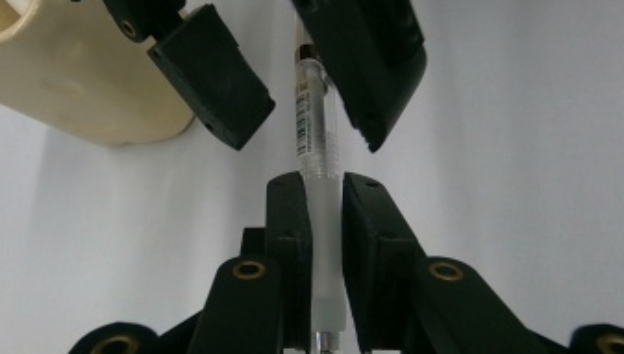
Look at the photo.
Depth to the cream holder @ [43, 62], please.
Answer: about 15.5 cm
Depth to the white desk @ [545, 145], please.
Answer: about 18.0 cm
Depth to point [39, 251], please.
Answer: about 25.6 cm
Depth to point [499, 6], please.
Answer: about 20.1 cm
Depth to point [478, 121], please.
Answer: about 19.1 cm
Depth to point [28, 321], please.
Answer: about 24.5 cm
